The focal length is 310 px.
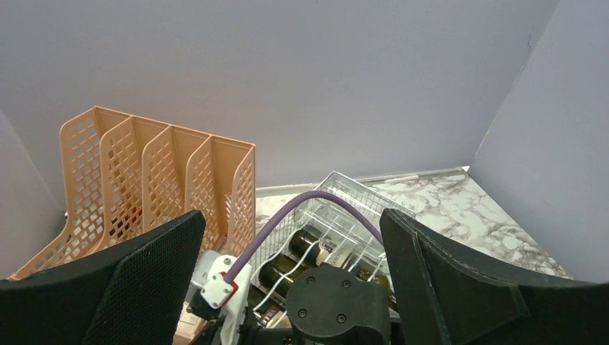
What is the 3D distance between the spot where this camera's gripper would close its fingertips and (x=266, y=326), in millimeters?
410

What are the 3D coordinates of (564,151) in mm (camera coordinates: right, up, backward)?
(637, 62, -761)

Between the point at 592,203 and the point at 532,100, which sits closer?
the point at 592,203

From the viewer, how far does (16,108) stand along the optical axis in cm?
57.6

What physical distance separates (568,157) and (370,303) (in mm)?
815

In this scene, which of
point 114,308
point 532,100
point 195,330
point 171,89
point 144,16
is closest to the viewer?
point 114,308

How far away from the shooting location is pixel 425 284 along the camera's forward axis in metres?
0.098

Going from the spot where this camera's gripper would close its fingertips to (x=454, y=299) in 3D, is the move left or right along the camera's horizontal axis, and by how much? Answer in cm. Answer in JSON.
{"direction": "right", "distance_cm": 4.5}

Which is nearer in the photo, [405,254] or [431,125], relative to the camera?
[405,254]

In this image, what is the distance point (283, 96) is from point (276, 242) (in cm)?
32.7

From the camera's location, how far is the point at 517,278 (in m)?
0.067

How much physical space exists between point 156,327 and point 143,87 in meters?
0.624

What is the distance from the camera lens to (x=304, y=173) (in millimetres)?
872

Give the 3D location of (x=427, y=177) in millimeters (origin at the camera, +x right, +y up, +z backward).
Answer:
(377, -5, -974)

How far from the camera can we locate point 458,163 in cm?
102.9

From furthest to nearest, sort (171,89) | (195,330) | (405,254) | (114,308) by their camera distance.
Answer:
(171,89)
(195,330)
(405,254)
(114,308)

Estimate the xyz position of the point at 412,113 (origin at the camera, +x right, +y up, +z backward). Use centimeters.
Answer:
(28.5, 17.1, -84.1)

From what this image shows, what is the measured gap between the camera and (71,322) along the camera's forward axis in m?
0.065

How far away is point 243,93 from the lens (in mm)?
677

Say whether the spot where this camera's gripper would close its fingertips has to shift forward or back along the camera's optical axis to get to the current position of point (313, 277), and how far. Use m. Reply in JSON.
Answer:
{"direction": "forward", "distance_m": 0.090}

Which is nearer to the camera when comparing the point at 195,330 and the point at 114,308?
the point at 114,308

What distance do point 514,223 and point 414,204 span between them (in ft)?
0.906

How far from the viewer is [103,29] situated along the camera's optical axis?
536 mm

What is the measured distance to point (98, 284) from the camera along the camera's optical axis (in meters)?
0.073

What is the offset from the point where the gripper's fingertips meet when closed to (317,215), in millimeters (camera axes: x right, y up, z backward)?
(29, -63, -502)

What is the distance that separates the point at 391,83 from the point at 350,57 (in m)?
0.140

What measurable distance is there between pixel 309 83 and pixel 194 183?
0.347 m
